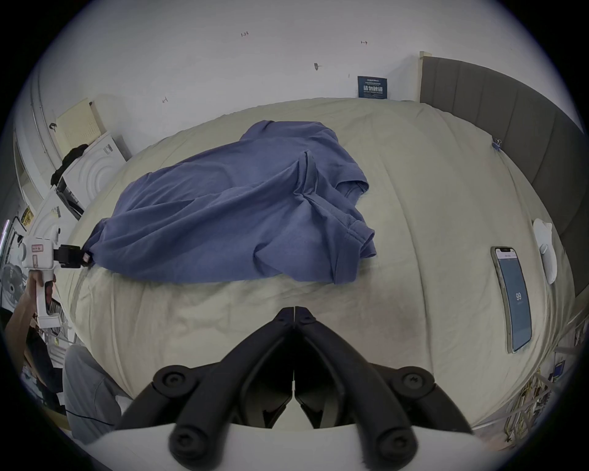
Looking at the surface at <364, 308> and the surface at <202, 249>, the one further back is the surface at <202, 249>.
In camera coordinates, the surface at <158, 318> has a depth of 5.9 in.
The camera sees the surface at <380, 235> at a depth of 6.9 in.
